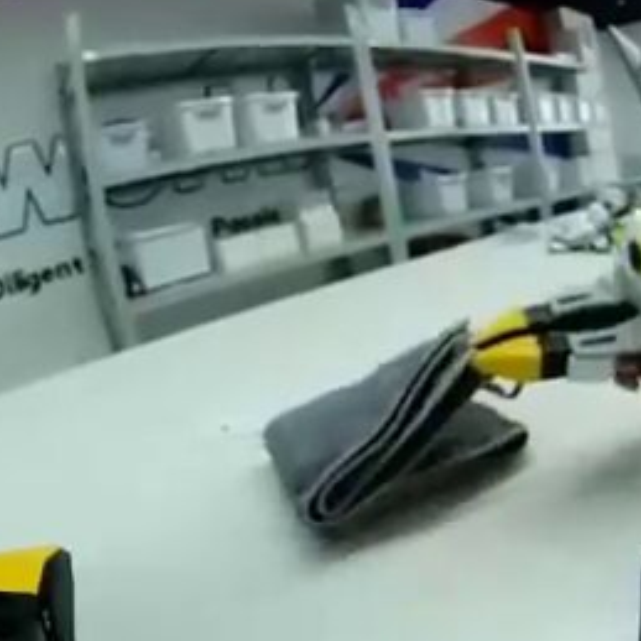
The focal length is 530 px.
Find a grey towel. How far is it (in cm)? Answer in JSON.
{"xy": [407, 424], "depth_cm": 34.7}
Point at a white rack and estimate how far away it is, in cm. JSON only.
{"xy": [172, 63], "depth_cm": 224.4}
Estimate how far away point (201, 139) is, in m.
2.135
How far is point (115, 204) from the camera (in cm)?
254.6
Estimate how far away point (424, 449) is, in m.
0.351
